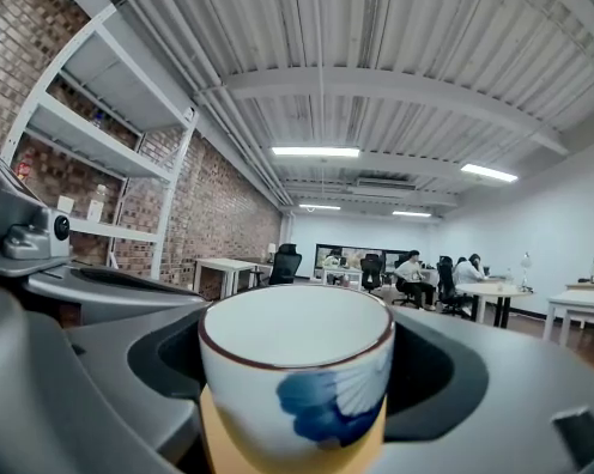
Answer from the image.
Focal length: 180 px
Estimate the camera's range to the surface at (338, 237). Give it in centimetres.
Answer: It's 457.9 centimetres away.
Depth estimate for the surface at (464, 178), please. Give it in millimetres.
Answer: The camera is 2451 millimetres from the surface at (464, 178).
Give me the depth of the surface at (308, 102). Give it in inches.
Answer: Maybe 73.0 inches.
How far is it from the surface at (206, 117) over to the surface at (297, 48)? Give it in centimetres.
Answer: Roughly 134.8 centimetres in a straight line.
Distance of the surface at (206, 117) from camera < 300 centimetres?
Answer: Yes.
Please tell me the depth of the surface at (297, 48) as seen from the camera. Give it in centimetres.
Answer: Close to 115.8 centimetres.
